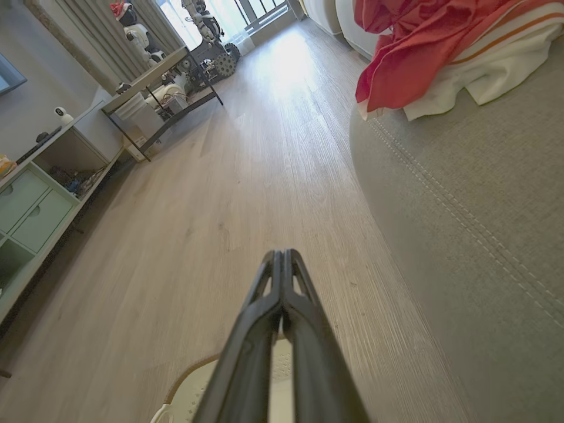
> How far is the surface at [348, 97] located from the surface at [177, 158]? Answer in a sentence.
I get 1.23 m.
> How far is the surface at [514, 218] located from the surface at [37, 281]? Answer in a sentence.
I get 2.28 m.
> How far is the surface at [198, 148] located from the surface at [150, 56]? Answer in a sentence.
I get 1.70 m.
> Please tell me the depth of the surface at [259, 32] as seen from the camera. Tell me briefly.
About 3.39 m.
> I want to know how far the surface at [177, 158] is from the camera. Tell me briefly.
Somewhere near 1.96 m.
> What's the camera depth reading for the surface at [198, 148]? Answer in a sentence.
Its depth is about 1.87 m.
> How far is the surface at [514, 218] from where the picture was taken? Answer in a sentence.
I'd say 0.20 m.
